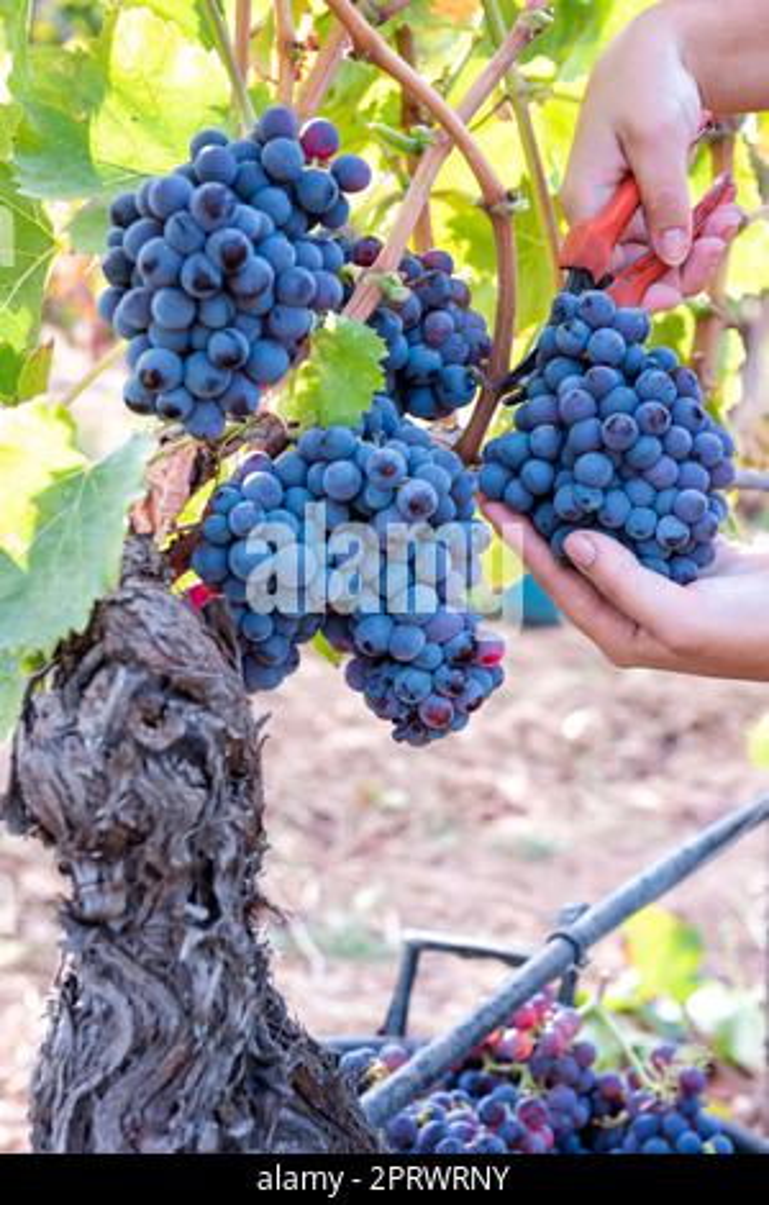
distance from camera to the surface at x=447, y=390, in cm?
147.5 cm.
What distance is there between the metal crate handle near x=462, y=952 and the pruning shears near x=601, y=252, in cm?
61.8 cm.
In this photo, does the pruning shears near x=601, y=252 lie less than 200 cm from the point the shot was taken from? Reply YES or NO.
YES.
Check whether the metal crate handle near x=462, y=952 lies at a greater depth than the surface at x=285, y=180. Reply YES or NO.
YES.
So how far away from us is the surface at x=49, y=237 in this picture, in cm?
156.4 cm.
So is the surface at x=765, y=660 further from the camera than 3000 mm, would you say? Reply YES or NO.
NO.
